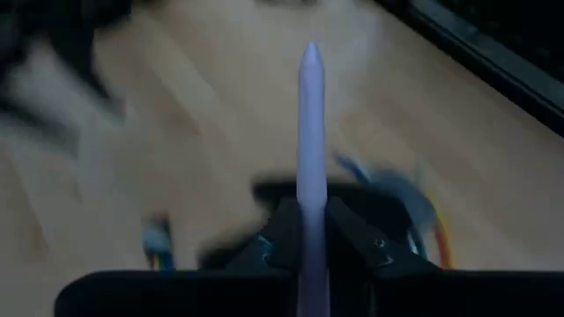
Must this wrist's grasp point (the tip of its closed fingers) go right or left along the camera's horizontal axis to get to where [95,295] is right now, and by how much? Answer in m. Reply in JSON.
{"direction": "left", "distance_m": 0.034}

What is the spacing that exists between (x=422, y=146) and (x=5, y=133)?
0.46 m

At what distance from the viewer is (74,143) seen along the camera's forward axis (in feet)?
1.01

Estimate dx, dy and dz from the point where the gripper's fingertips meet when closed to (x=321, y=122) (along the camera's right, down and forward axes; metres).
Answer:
(0.003, -0.032, -0.005)

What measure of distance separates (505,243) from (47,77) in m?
0.55

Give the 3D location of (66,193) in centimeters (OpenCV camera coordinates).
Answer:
(-21.6, 3.3, 28.2)

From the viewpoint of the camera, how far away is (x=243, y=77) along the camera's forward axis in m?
0.37

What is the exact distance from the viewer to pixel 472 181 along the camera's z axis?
312 millimetres

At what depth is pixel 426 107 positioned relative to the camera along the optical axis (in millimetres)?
358

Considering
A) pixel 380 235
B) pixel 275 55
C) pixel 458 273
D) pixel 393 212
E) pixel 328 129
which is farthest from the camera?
pixel 275 55

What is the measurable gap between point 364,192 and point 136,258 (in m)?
0.21

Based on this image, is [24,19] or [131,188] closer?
[24,19]

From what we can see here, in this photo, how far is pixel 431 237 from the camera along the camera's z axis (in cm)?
28.1

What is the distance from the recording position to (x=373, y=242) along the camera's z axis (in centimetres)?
7.0

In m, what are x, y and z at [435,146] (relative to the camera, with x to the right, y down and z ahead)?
(0.175, -0.016, 0.331)

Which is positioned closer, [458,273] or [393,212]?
[458,273]

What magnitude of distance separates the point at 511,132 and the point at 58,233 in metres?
0.50

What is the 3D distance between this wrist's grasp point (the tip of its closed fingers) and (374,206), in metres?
0.16

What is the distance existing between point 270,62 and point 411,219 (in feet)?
0.85

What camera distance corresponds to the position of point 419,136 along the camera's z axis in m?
0.34

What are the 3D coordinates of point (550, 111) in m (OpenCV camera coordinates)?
(0.325, -0.060, 0.348)

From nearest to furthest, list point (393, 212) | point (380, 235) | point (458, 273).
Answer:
point (458, 273), point (380, 235), point (393, 212)

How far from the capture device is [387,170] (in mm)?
313

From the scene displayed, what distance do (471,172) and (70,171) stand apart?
16.96 inches

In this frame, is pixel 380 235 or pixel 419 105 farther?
pixel 419 105

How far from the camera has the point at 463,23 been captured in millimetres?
384

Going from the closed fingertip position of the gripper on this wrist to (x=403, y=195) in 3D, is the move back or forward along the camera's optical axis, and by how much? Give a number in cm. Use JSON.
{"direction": "forward", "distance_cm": 15.3}
